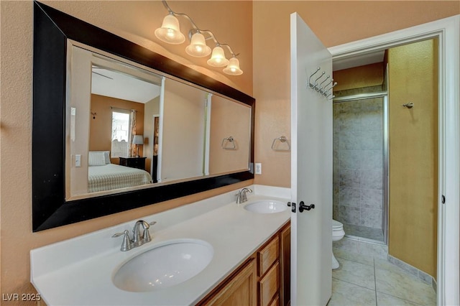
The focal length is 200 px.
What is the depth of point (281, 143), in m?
1.968
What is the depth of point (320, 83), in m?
1.461
